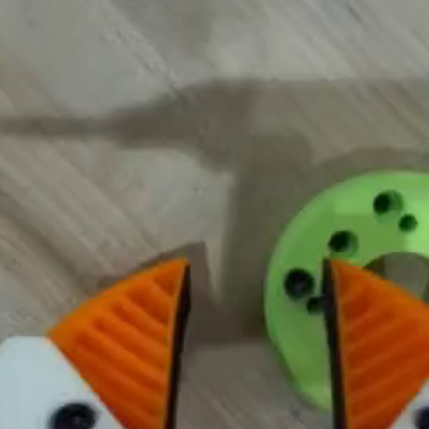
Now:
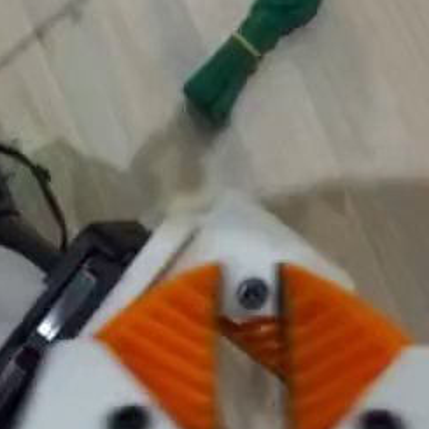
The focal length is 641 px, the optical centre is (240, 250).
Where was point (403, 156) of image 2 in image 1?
out of view
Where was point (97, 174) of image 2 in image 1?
out of view
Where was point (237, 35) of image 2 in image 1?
out of view
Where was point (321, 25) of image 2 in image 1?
out of view
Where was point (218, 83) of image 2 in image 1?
out of view
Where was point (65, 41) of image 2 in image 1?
out of view
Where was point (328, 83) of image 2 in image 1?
out of view
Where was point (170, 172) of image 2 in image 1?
out of view
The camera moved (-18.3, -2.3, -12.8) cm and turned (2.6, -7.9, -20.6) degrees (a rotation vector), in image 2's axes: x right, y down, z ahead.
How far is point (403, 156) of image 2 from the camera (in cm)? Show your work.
Same point in image 1: out of view, so can't triangulate
Estimated depth ≈ 36.2 cm
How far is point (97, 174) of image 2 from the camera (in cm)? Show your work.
Same point in image 1: out of view, so can't triangulate
Estimated depth ≈ 39.3 cm
